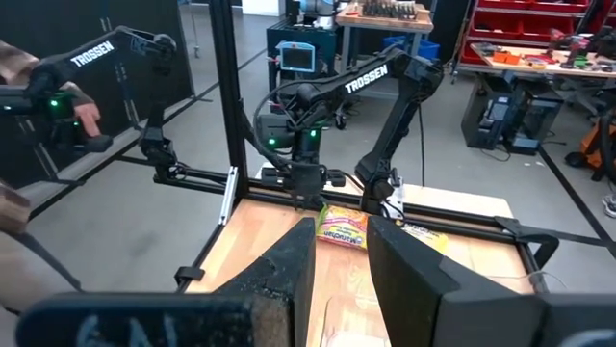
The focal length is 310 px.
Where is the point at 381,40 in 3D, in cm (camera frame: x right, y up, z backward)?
(86.5, 160.3, -368.3)

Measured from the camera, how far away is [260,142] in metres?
0.593

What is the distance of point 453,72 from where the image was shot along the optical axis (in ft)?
14.061

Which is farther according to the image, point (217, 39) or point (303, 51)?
point (303, 51)

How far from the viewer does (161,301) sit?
35mm

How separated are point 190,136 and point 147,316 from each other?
295.9 centimetres

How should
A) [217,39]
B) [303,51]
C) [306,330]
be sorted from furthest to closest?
1. [303,51]
2. [217,39]
3. [306,330]

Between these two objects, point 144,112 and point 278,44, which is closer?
point 278,44

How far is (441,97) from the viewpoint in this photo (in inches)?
147.68

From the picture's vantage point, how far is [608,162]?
223.2cm

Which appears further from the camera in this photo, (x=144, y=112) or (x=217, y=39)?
(x=144, y=112)

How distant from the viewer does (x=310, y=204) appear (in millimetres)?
841

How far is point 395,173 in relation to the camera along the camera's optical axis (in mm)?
936

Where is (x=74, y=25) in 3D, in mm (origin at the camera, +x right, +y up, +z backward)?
(-1639, 1049, -2148)

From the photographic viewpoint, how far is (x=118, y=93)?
265.1cm

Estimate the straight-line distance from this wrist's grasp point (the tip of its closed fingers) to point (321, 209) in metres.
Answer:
0.732

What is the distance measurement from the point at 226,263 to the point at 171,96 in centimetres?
299.1

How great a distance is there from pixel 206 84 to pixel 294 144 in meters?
3.528

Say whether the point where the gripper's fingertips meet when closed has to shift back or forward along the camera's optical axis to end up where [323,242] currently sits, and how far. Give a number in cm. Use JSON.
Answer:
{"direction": "forward", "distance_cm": 64.8}

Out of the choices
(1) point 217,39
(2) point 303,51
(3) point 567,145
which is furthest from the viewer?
(3) point 567,145

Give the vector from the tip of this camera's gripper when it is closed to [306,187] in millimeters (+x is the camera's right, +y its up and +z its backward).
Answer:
(-16, -5, -526)

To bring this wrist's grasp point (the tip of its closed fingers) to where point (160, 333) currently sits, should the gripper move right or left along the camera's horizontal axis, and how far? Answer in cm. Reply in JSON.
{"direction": "left", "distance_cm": 2.8}

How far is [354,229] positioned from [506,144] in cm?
271.0

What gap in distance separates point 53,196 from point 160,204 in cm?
68.1

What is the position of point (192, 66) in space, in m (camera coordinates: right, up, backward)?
(-1.600, 1.498, -4.264)

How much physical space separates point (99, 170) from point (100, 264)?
0.950 meters

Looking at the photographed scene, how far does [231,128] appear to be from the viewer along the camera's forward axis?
749 millimetres
